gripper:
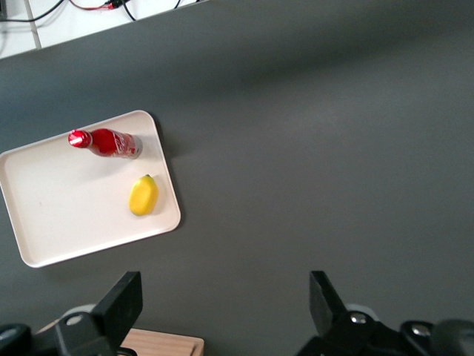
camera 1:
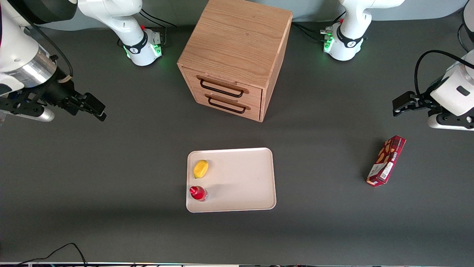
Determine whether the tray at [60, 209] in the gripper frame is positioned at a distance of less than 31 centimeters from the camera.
no

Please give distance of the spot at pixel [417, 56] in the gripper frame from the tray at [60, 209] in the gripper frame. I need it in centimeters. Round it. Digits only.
83

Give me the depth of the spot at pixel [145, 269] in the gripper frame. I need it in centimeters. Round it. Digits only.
62

